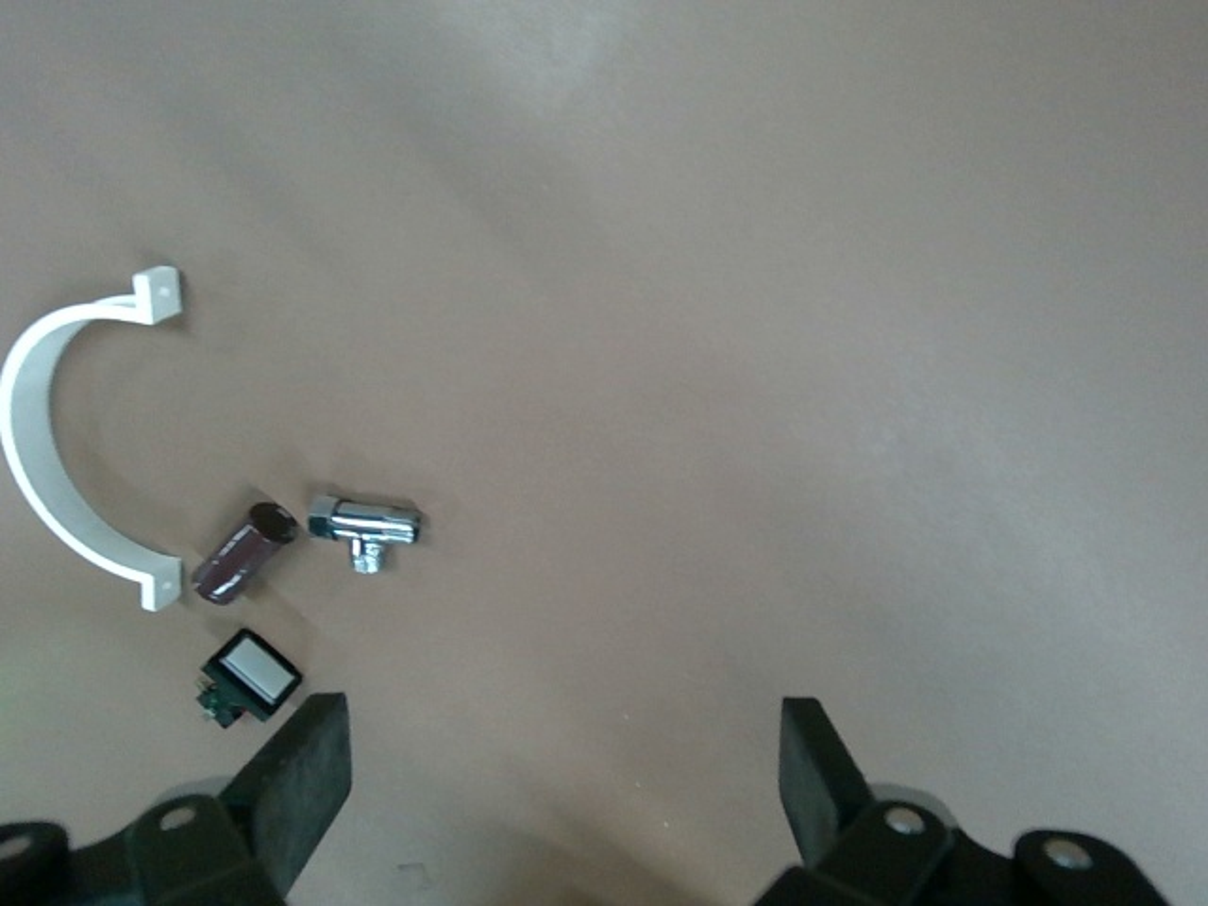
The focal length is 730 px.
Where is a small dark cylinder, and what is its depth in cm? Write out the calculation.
Pixel: (242, 548)
Opposite edges: (201, 595), (286, 510)
Size in pixels = sqrt((286 - 201)^2 + (595 - 510)^2) = 120 px
Actual size ≈ 6.8 cm
Distance from the camera = focal length * actual size / size in pixels = 730 * 6.8 / 120 = 41.4 cm
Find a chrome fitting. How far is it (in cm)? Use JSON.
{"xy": [369, 521], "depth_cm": 39.9}
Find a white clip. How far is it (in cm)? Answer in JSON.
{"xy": [31, 419], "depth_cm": 41.0}
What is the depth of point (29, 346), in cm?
38.5
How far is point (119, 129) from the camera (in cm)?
36.4
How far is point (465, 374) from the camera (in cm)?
38.6
